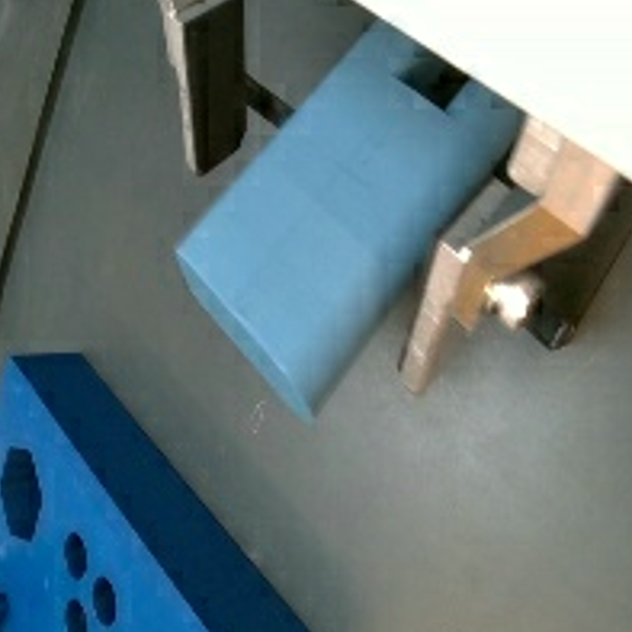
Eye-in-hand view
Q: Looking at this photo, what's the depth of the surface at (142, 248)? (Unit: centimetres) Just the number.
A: 30.0
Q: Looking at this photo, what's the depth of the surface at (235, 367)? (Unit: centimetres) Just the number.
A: 26.5
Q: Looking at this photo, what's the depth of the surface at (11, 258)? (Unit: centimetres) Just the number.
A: 36.7
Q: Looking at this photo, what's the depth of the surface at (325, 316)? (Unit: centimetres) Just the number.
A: 12.7
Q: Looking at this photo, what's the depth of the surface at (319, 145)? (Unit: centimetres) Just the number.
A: 14.9
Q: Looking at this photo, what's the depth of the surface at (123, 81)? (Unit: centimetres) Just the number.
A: 31.1
